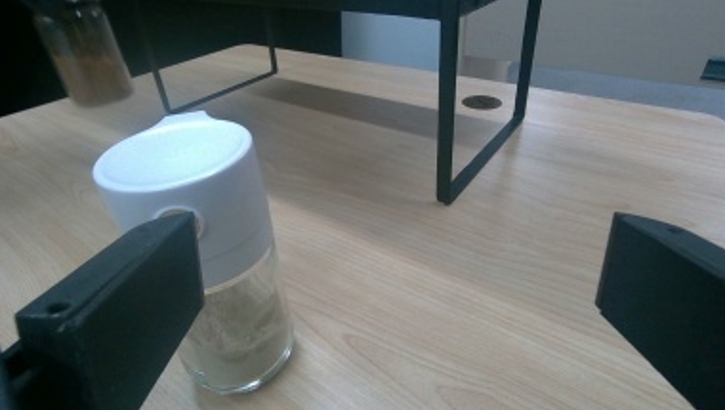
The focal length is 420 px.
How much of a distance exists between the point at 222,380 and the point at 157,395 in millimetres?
48

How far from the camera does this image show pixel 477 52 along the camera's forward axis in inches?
70.20

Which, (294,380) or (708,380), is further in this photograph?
(294,380)

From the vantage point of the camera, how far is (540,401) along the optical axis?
23.5 cm

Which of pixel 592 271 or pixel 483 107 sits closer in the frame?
pixel 592 271

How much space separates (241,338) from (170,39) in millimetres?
1131

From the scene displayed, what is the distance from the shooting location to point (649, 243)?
79 millimetres

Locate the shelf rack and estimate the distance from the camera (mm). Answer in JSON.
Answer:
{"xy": [449, 84], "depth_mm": 327}

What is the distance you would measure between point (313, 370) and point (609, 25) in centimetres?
160.4

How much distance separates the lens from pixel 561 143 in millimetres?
508

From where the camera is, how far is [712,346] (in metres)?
0.068

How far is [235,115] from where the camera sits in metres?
0.644

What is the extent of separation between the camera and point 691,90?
1.481 meters

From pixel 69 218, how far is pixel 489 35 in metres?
1.681

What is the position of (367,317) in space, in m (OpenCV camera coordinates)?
(0.003, 0.079, 0.293)

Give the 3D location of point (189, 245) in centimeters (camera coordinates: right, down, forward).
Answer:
(-3.7, 0.8, 8.8)

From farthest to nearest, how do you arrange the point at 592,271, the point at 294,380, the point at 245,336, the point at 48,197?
the point at 48,197, the point at 592,271, the point at 294,380, the point at 245,336

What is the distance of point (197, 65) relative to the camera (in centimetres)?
90.7
